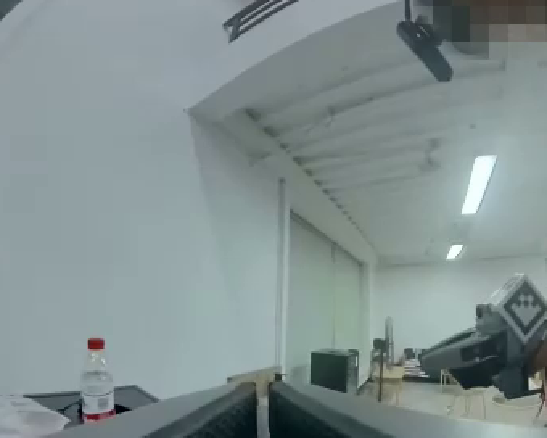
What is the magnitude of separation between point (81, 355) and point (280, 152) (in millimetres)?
2037

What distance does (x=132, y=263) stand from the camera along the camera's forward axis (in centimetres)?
100.7

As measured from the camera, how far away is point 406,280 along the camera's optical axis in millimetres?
4829

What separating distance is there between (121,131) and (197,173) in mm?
498

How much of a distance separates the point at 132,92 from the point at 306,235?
2297 millimetres

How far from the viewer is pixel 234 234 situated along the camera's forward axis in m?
1.637

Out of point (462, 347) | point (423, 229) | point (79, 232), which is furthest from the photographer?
point (423, 229)

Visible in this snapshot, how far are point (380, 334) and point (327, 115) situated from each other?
185.95 inches

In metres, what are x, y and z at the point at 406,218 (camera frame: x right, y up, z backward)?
(1.922, 0.060, -3.342)

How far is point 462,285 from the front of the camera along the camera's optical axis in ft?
13.974

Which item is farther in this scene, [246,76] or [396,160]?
[396,160]

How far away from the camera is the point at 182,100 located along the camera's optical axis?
1462 mm

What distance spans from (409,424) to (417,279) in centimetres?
571.8

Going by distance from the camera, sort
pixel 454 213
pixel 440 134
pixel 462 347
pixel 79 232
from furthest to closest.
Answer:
pixel 454 213 → pixel 440 134 → pixel 79 232 → pixel 462 347

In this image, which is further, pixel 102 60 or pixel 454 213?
pixel 454 213

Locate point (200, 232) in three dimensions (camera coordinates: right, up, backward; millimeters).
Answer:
(-427, -73, -1388)

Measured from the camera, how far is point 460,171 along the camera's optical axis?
2.190 metres

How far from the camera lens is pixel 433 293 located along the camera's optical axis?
14.706 feet

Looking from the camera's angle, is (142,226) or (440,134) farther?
(440,134)

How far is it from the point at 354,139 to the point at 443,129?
0.737 m

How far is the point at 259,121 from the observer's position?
1.961 meters

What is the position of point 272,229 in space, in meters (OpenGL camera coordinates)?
(-0.007, -0.087, -2.067)

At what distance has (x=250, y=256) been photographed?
1.740 m
